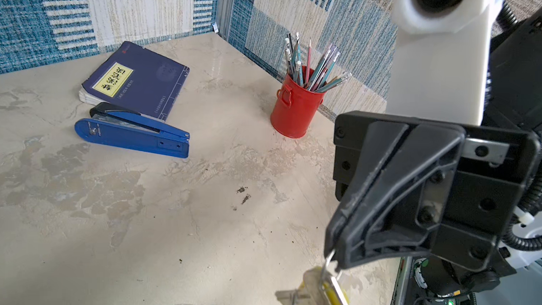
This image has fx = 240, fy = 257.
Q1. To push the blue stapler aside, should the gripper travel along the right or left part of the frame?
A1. left

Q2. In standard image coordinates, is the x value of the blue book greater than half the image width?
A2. no

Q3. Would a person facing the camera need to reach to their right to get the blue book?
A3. yes

